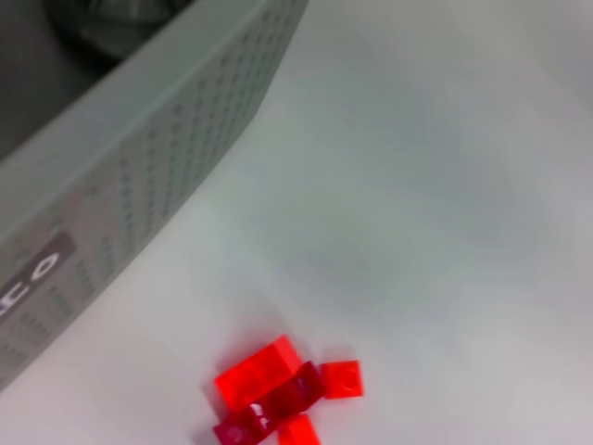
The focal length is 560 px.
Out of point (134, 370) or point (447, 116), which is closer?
point (134, 370)

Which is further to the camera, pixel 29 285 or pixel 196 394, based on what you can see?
pixel 196 394

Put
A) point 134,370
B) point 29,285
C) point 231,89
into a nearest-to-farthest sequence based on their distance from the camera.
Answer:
point 29,285
point 231,89
point 134,370

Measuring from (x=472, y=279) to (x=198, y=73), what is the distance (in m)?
0.203

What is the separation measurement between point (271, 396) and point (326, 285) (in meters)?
0.059

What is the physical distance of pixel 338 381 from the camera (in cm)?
25.2

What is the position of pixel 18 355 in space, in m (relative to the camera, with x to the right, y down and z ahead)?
(-0.091, 0.043, 0.190)

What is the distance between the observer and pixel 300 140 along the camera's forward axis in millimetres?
291

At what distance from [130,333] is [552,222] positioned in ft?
0.757

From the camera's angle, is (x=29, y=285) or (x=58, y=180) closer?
(x=58, y=180)

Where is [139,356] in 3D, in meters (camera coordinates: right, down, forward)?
(-0.064, 0.055, 0.240)

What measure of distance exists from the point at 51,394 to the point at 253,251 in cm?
10.3

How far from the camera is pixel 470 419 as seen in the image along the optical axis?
0.882 feet

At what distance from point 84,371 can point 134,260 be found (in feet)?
0.164

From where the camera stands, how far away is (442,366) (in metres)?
0.274

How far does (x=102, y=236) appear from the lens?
17.0cm

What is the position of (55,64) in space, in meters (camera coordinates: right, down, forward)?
(-0.108, -0.074, 0.262)

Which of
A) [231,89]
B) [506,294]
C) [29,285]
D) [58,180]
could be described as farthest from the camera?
[506,294]

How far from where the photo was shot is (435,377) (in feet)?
0.890

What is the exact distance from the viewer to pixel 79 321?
238 millimetres

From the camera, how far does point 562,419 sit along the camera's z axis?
28.2 centimetres

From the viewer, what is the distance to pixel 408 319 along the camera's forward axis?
0.907ft
